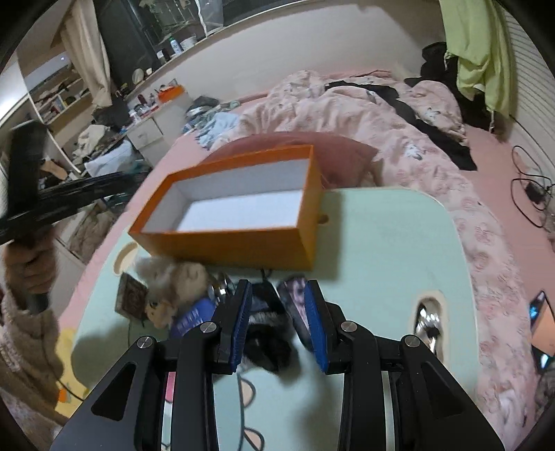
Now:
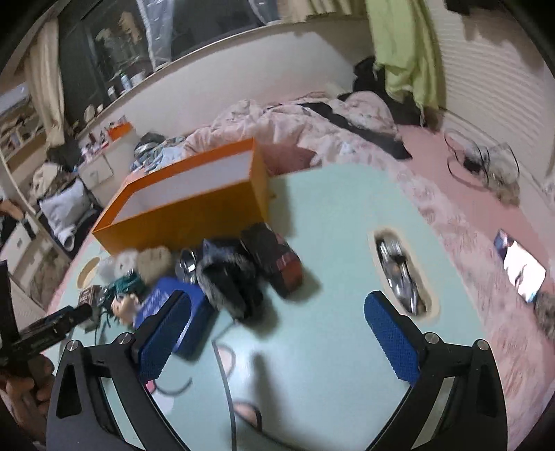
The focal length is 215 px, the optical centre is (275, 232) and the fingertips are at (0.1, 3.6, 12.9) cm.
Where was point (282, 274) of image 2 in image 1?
[312, 341]
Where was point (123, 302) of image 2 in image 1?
[158, 309]
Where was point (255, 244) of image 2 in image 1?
[290, 299]
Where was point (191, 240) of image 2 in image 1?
[229, 262]
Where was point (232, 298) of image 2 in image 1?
[262, 364]
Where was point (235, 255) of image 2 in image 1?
[268, 315]
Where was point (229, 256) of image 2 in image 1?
[261, 317]
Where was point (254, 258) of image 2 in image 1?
[286, 312]
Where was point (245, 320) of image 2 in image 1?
[270, 370]
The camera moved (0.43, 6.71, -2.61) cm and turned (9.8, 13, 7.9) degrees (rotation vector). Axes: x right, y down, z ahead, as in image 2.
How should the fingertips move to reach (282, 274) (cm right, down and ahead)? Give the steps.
Match in image 1: (312, 341)
Lens distortion: too large to triangulate
Depth by eye ≈ 14.3 cm
Right of the camera = (x - centre x) · depth / focal length = (282 - 275) · 14.3 / 215 = 0.5 cm
Down from the camera = (y - centre y) · depth / focal length = (274 - 232) · 14.3 / 215 = 2.8 cm
From the fingertips = (right, down, depth) - fingertips = (0.5, 2.8, 14.3) - (0.1, 3.6, 12.9) = (0.4, -0.8, 1.4) cm
Between the fingers? no
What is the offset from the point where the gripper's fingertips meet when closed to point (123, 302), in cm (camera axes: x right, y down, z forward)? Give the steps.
Match in image 1: (158, 309)
Lens distortion: too large to triangulate
Depth by eye ≈ 15.4 cm
Right of the camera ≈ -14.1 cm
Down from the camera ≈ 6.5 cm
From the fingertips = (right, down, depth) - fingertips = (-14.1, 6.5, 15.4) - (0.1, 3.6, 12.9) = (-14.2, 2.9, 2.5) cm
Between the fingers? no
